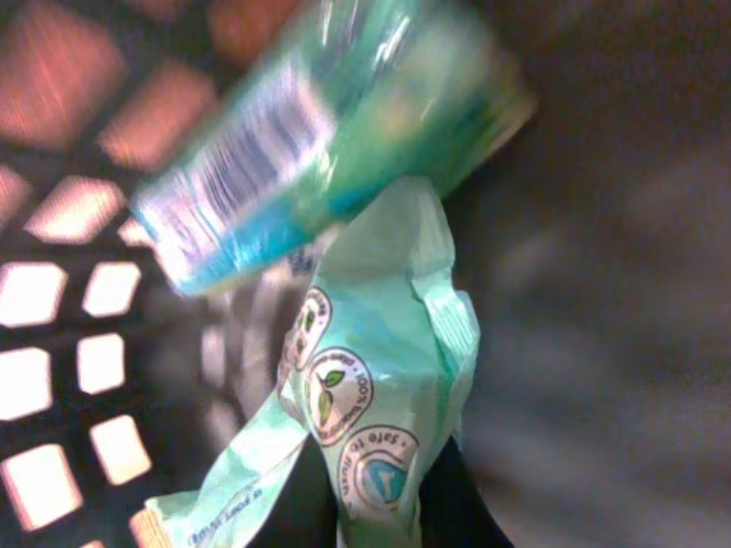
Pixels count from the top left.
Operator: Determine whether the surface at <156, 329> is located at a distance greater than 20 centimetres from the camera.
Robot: No.
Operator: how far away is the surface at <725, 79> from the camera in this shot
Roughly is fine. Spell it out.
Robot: Ten centimetres.
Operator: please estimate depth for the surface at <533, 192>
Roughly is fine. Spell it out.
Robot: Eleven centimetres.
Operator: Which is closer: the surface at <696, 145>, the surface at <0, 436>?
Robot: The surface at <696, 145>.
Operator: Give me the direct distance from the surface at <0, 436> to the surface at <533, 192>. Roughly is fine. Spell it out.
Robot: Fifteen centimetres.
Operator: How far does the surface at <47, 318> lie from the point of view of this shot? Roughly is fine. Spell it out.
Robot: Fourteen centimetres.
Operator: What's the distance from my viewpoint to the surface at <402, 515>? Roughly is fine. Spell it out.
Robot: Six centimetres.
